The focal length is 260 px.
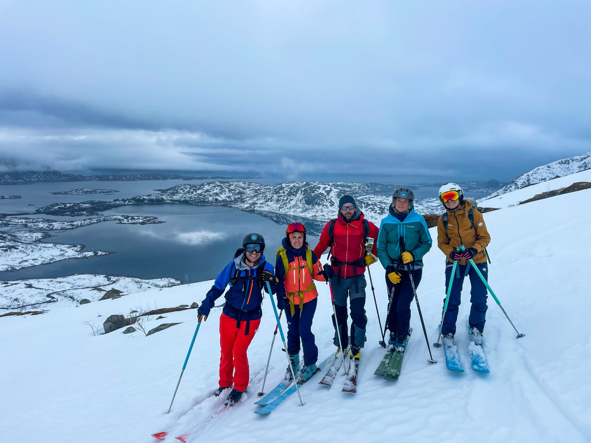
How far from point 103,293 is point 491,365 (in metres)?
70.4

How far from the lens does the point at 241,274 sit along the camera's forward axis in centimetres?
488

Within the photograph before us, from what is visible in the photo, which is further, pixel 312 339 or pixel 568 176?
pixel 568 176

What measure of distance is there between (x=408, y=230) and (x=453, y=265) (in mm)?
1180

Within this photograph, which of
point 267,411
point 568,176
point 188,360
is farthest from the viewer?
point 568,176

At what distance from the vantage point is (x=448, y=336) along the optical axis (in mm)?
5059

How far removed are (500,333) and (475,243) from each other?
7.18 feet

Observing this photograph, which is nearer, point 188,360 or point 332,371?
point 332,371

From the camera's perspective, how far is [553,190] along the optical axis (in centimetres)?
2680

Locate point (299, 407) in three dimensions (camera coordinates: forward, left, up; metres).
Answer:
(4.49, -0.08, -3.25)

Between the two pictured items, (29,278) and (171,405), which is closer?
(171,405)

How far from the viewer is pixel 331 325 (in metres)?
8.65

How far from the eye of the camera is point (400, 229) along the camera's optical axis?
493cm

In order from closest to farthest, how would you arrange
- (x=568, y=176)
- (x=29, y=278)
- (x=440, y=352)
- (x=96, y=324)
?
(x=440, y=352) → (x=96, y=324) → (x=568, y=176) → (x=29, y=278)

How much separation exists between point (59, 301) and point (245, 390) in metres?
71.8

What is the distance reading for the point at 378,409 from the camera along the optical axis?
13.3 feet

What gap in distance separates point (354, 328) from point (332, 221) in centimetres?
222

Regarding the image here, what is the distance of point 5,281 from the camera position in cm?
7269

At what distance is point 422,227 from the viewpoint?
4914 mm

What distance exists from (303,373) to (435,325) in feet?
12.3

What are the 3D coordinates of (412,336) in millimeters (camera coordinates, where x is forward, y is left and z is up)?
(6082, -2765, -2722)

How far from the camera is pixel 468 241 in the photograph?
4.88m

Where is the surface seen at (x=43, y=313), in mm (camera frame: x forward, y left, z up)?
(23359, 22908, -8354)
